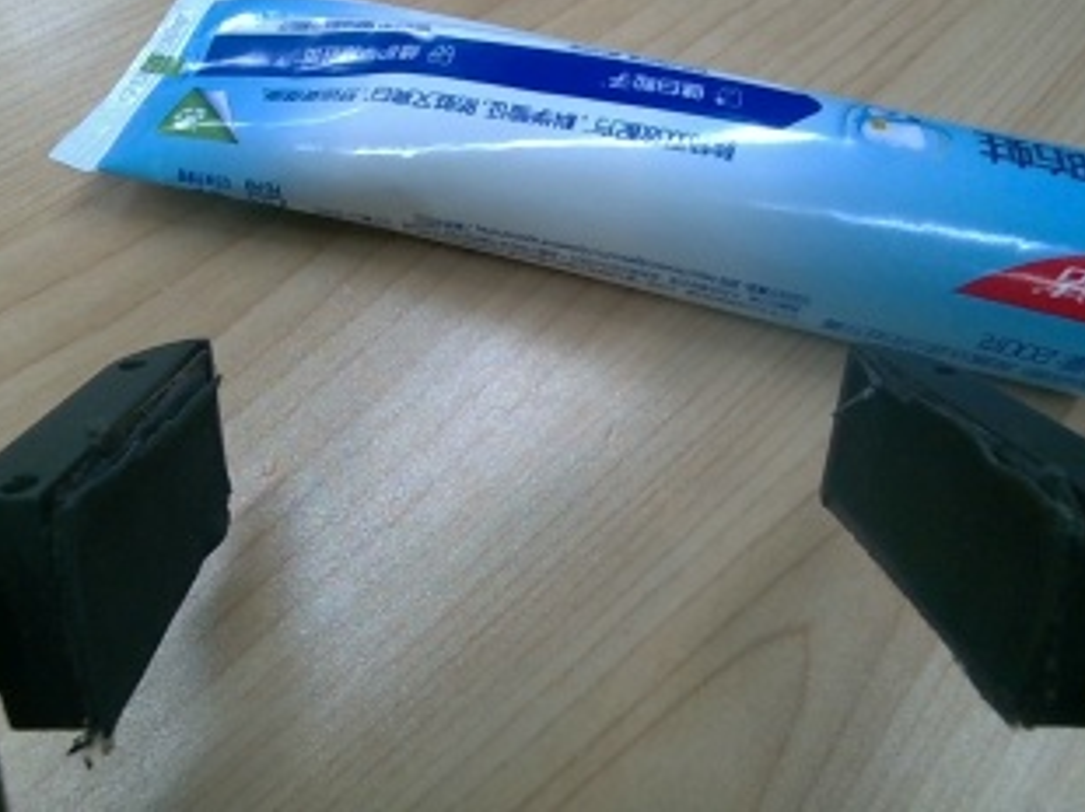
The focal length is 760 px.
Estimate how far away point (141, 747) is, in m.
0.104
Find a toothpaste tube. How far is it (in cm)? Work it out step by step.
Pixel: (1002, 253)
Edge pixels: (632, 286), (679, 67)
Apparent span = sqrt((679 - 632)**2 + (286 - 67)**2) = 224 px
Actual span ~ 3.6 cm
Depth = focal length * actual span / apparent span = 760 * 3.6 / 224 = 12.2 cm
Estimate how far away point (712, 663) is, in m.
0.114
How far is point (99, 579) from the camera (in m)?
0.070
